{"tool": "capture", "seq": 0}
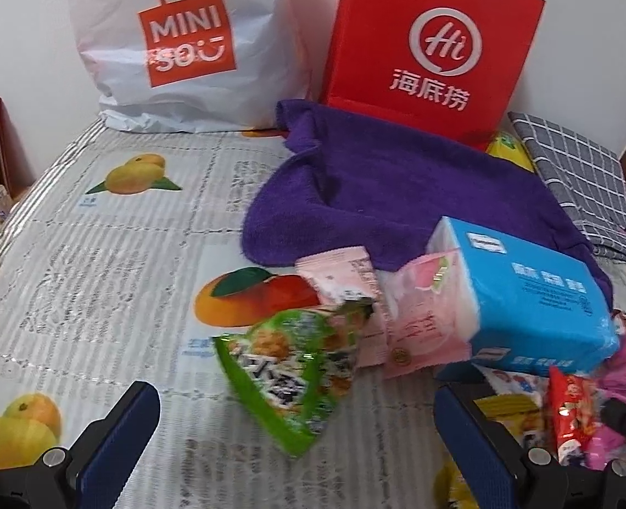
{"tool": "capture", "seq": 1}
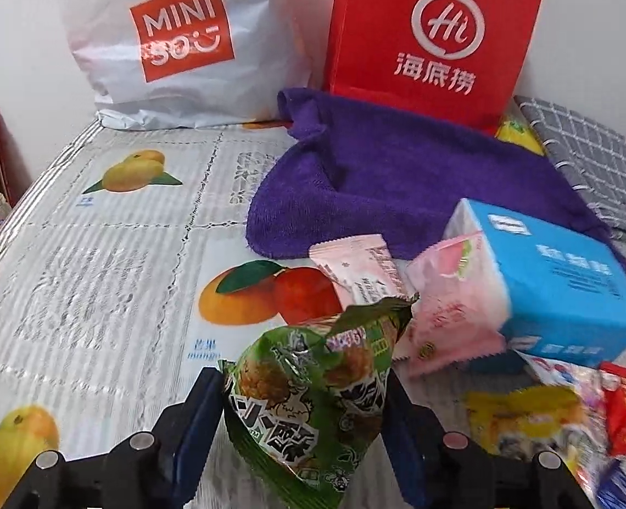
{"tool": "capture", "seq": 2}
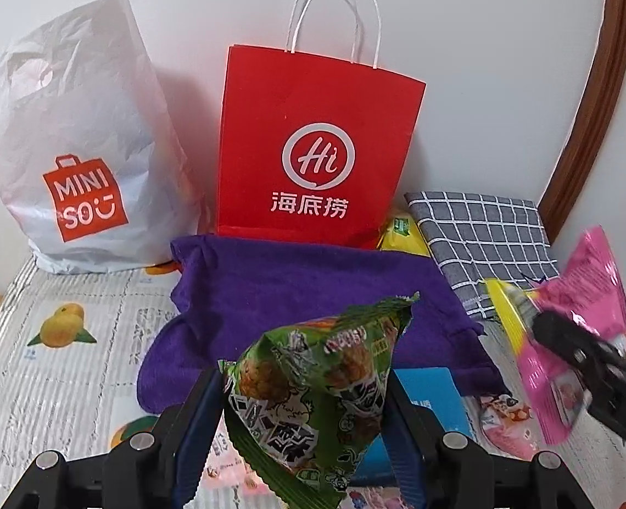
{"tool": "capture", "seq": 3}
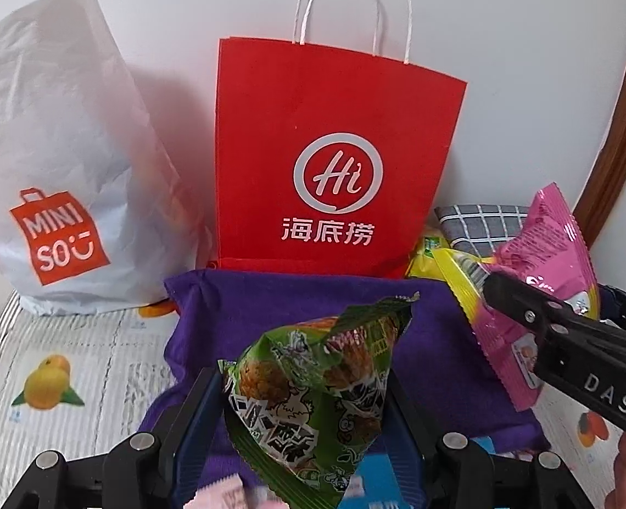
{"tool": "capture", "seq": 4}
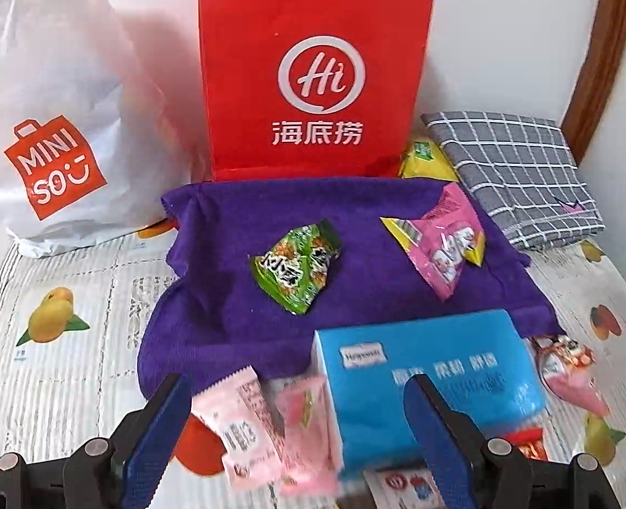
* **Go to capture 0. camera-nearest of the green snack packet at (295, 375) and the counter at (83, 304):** green snack packet
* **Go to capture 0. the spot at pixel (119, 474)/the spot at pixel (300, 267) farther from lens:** spot at pixel (300, 267)
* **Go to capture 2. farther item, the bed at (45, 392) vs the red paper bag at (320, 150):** red paper bag
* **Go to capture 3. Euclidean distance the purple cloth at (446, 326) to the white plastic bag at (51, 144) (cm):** 43
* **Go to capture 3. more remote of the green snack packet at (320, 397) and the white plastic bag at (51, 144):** white plastic bag
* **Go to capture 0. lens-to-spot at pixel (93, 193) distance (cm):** 24
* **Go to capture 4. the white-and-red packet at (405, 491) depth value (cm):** 15
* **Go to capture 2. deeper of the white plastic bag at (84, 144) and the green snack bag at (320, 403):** white plastic bag
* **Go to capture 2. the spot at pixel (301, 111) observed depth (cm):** 34
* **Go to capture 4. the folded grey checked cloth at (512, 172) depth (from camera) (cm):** 43
